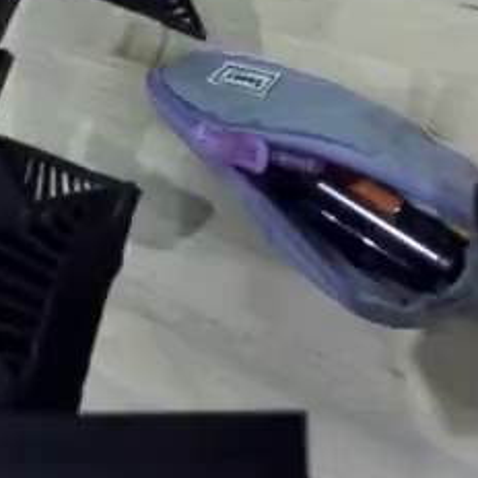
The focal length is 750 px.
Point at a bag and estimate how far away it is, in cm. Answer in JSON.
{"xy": [250, 110], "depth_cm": 38.8}
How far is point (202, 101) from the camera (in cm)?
40.1
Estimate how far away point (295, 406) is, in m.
0.431
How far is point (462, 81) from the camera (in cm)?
43.5
